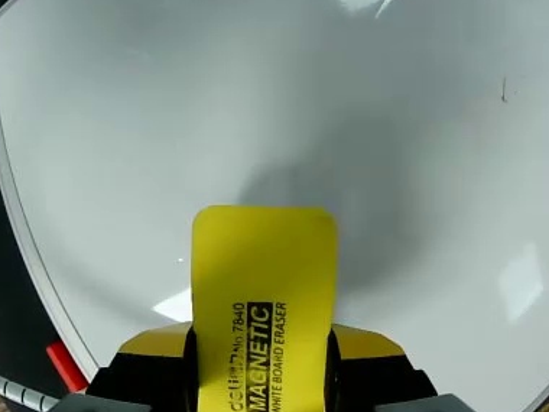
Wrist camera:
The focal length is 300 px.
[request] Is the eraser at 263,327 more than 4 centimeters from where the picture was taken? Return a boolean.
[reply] True
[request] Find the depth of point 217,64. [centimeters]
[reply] 15.8 centimeters
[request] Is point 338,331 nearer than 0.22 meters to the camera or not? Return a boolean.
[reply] True
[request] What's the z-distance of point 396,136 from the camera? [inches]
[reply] 6.2 inches
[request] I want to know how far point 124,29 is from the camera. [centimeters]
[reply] 15.9 centimeters
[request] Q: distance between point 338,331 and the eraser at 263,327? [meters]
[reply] 0.025 meters
